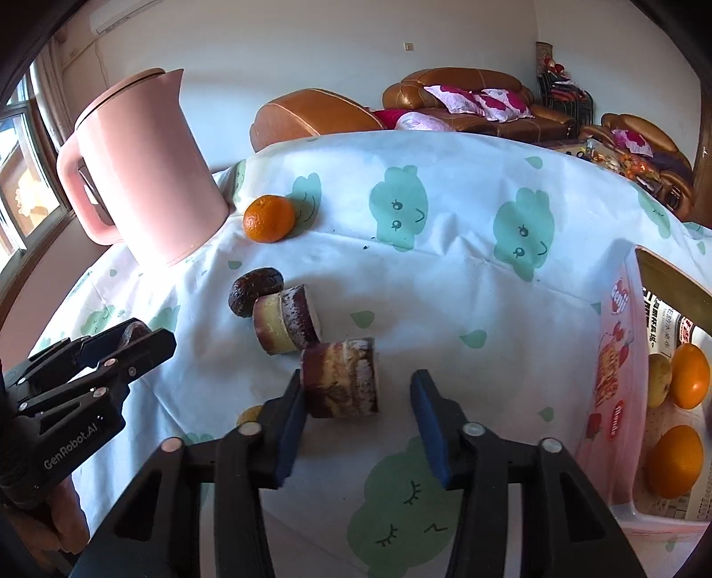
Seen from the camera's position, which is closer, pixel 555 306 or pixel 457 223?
pixel 555 306

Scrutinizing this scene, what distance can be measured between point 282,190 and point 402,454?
0.795ft

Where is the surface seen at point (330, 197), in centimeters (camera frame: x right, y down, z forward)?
(-2.4, -9.2, 21.8)

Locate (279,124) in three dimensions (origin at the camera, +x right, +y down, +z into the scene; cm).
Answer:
(-37.0, -84.7, 102.8)

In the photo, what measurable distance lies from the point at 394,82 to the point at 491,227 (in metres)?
2.659

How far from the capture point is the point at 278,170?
24.0 centimetres

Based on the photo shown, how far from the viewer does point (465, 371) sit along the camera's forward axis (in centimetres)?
12.4

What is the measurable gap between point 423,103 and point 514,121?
841 millimetres

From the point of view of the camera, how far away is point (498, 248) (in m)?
0.166

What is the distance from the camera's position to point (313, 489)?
0.326 feet

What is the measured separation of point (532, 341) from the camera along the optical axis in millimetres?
126

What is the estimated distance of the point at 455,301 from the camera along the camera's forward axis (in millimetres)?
151

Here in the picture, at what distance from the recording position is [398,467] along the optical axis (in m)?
0.102

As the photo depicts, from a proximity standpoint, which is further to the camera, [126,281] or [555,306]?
[126,281]

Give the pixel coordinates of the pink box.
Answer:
(623, 356)

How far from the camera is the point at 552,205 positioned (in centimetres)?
14.0

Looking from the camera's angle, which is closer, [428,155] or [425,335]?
[425,335]

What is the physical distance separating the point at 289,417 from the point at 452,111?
226.8cm
